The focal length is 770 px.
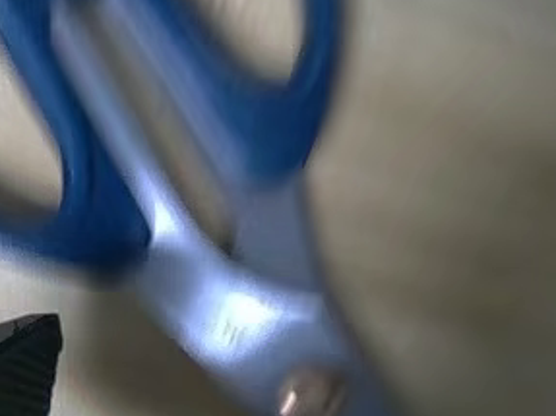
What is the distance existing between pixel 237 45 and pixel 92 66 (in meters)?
0.022

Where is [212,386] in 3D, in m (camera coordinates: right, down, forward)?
(-0.010, 0.027, 0.112)

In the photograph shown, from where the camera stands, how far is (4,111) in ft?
0.367

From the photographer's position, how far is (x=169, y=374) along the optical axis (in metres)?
0.111

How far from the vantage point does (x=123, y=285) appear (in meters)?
0.111

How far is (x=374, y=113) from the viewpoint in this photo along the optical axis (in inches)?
4.75

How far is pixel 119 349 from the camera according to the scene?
111 millimetres

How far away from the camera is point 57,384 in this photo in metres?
0.109

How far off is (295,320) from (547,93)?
0.182 ft

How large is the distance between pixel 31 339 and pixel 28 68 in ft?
0.136

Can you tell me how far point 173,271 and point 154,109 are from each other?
0.024 meters

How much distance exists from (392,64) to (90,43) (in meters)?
0.046

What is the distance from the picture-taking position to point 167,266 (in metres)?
0.111

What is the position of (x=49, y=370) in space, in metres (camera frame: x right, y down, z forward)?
(-0.029, 0.020, 0.093)

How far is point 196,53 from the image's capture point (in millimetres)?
113

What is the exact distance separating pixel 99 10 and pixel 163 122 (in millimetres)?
19

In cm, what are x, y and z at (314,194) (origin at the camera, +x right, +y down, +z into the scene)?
(0.5, -0.2, 11.8)

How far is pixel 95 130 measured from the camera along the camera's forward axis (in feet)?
0.365
